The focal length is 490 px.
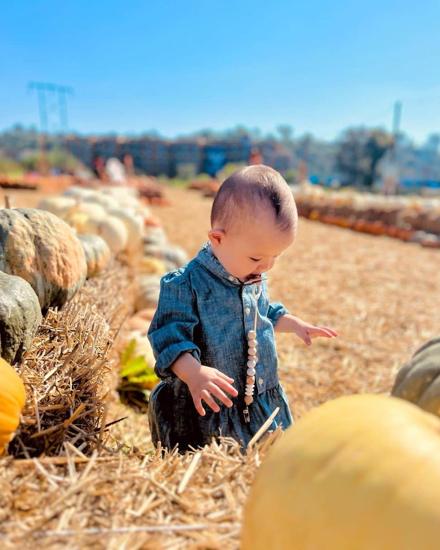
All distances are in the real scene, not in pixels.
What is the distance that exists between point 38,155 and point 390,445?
2948 inches

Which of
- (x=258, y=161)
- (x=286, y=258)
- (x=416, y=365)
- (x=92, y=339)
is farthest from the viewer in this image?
(x=258, y=161)

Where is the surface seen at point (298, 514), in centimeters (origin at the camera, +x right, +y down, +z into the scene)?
(15, 47, 94)

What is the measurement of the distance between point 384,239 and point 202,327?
1228 centimetres

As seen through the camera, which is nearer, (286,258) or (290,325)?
(290,325)

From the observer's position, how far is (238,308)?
231 centimetres

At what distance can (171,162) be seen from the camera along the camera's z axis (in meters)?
73.5

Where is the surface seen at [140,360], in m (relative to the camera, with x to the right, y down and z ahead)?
(-0.62, 0.67, 3.83)

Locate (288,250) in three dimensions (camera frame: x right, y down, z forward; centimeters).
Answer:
(150, -53, 1069)

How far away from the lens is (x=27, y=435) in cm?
169

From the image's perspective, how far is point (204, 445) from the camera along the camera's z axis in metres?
2.25

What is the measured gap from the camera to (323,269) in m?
8.70

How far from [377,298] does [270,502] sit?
6.16 m

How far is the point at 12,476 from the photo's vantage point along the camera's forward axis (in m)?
1.35

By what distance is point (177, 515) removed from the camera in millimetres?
1261

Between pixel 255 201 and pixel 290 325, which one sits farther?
pixel 290 325

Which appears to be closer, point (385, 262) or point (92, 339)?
point (92, 339)

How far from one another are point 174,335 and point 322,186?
153 feet

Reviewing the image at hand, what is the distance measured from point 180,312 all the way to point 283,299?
4.40 m

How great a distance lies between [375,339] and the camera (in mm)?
5163

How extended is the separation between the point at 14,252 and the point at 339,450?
7.20ft

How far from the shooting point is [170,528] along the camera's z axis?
47.1 inches

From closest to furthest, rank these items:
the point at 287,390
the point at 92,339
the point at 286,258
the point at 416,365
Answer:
the point at 416,365
the point at 92,339
the point at 287,390
the point at 286,258
